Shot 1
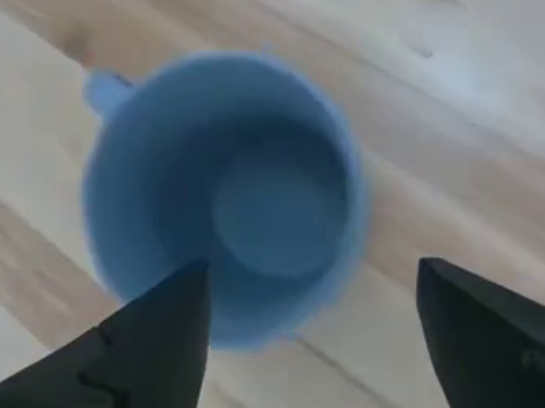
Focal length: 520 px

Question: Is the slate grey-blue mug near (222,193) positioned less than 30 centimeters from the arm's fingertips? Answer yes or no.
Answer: Yes.

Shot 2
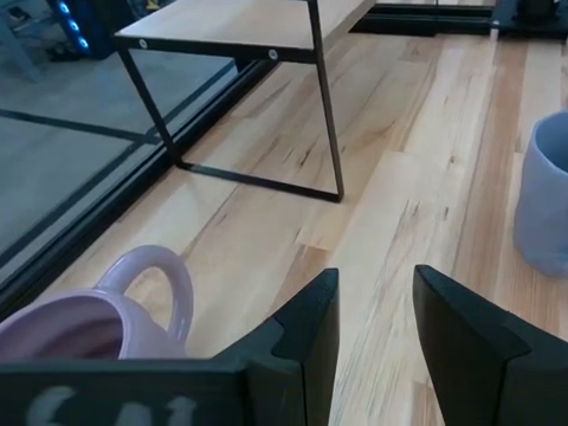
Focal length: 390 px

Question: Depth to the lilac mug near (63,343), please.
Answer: 19.9 centimeters.

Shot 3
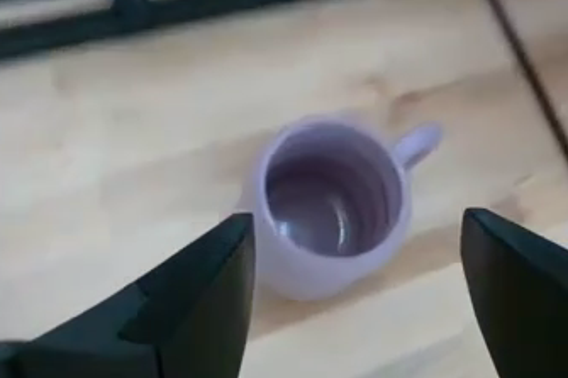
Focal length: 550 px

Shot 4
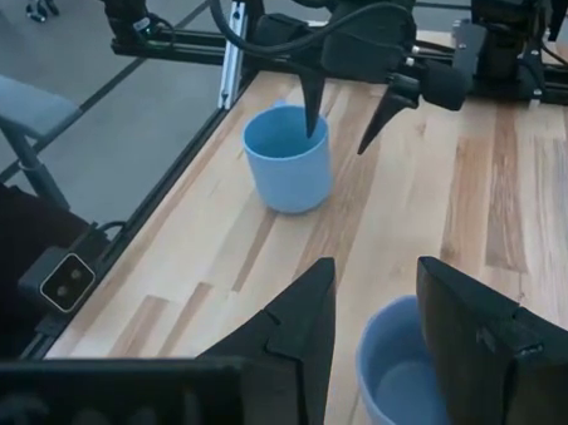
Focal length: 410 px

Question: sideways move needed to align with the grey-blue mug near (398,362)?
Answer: Right 3.8 centimeters.

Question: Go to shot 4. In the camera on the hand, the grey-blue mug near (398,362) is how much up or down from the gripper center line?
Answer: Down 17.9 centimeters.

